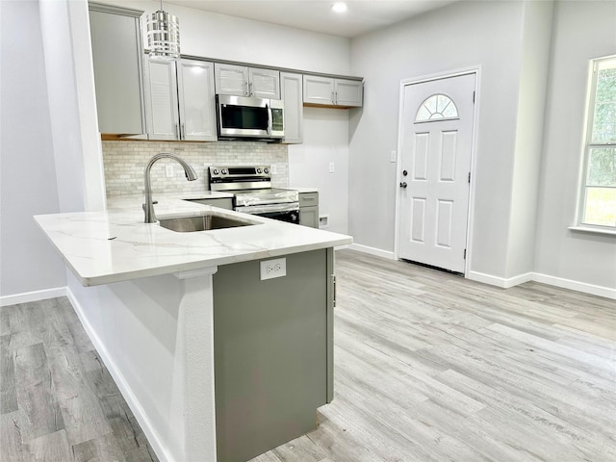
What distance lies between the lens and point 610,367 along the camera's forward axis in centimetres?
249

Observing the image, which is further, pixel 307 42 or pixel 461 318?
pixel 307 42

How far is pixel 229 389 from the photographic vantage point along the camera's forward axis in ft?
5.25

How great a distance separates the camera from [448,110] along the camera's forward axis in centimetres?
433

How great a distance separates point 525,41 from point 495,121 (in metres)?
0.69

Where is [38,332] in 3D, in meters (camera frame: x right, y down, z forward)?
(-1.94, 0.73, 3.04)

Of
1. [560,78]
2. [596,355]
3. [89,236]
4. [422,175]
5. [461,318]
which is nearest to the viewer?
[89,236]

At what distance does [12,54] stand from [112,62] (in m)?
1.31

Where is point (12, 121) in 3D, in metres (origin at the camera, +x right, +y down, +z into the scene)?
(-2.42, -0.90, 3.47)

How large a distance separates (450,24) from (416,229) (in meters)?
2.14

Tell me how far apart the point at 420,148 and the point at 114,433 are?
393 centimetres

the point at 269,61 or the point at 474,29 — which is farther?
the point at 269,61

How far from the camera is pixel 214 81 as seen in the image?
4184mm

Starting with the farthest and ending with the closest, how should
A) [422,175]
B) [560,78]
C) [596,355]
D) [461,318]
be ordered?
[422,175], [560,78], [461,318], [596,355]

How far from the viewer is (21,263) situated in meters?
3.66

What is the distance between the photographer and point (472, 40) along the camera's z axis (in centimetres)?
404

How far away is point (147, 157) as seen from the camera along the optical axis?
13.8 feet

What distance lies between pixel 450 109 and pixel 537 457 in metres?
3.40

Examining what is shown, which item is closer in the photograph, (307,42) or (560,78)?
(560,78)

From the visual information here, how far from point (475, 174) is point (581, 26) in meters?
1.50

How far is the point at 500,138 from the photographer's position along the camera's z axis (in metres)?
3.89

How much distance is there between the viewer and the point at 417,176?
4742mm

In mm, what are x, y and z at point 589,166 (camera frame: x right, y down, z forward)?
(2497, -576, 3744)
